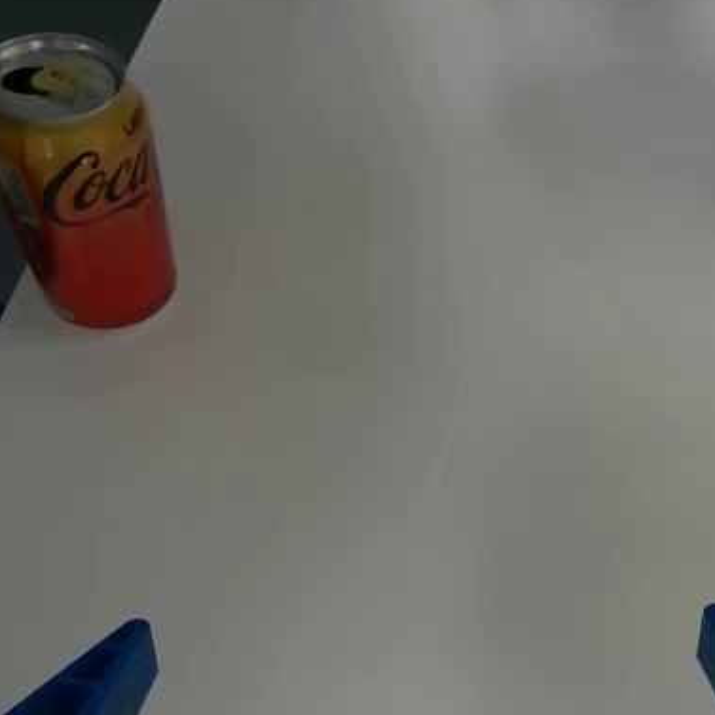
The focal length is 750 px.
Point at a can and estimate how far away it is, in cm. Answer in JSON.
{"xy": [76, 186], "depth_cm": 29.7}
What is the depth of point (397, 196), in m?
0.464
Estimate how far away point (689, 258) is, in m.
0.486
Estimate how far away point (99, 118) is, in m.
0.284
